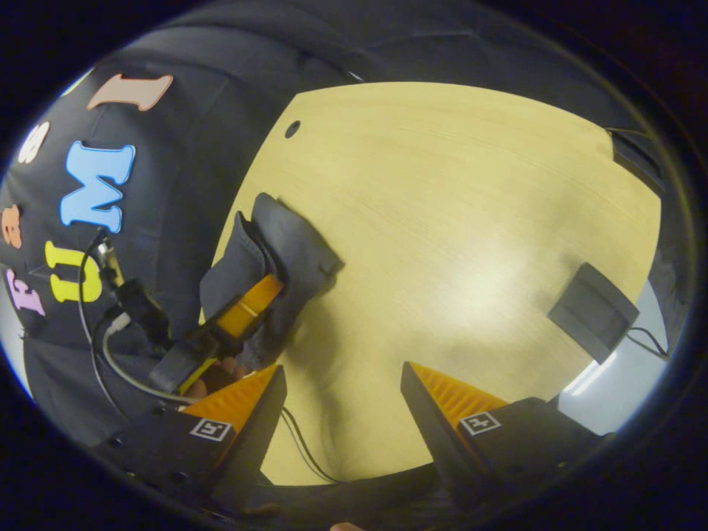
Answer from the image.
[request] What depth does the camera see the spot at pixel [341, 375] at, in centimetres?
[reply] About 24.6cm.
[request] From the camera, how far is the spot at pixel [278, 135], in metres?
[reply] I'd estimate 0.487m.
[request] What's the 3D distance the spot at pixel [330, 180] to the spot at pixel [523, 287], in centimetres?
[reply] Estimated: 28.4cm.
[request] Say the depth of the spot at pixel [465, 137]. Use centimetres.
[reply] Maybe 19.1cm.
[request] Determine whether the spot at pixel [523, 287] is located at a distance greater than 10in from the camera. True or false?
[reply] false
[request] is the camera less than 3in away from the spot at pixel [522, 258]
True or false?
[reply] false
